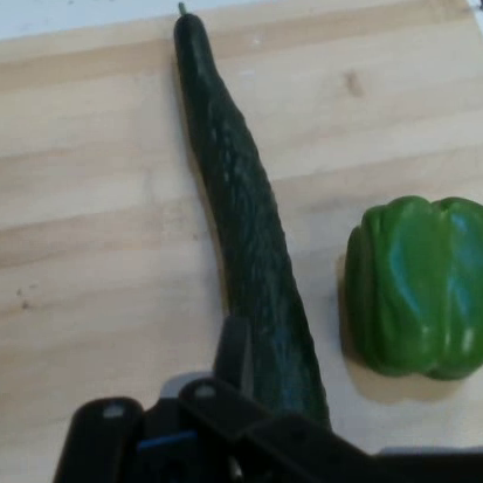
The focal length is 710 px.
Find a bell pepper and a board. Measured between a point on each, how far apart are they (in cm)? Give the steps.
Bell pepper: pixel (427, 285), depth: about 32.2 cm
Board: pixel (50, 225), depth: about 39.6 cm
Difference across the image: about 19.6 cm
Depth difference = 39.6 - 32.2 = 7.4 cm
Straight-line distance = sqrt(difference across the image^2 + depth difference^2) = sqrt(19.6^2 + 7.4^2) = 21.0 cm
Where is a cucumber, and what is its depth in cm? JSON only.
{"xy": [243, 213], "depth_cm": 36.4}
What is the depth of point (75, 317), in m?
0.372
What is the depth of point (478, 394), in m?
0.354
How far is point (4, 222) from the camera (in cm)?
39.6
